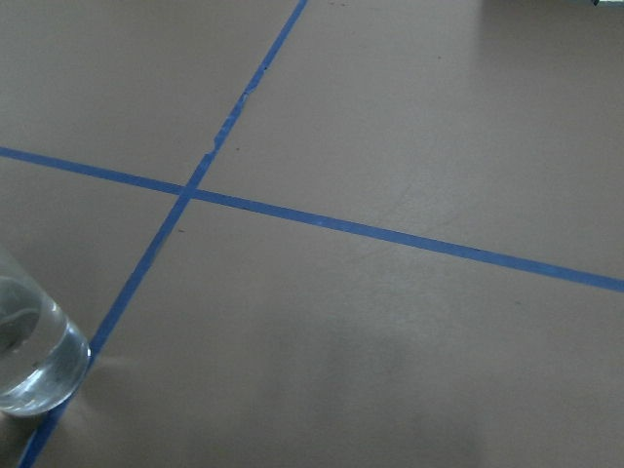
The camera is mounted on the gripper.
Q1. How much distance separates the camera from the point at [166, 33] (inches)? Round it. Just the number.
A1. 20

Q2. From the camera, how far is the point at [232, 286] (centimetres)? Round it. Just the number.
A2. 32

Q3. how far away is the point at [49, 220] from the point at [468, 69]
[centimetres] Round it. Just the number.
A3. 42

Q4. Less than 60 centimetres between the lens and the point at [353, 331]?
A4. Yes.

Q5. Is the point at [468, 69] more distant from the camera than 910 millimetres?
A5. No.

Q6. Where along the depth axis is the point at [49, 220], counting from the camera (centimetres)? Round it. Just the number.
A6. 35

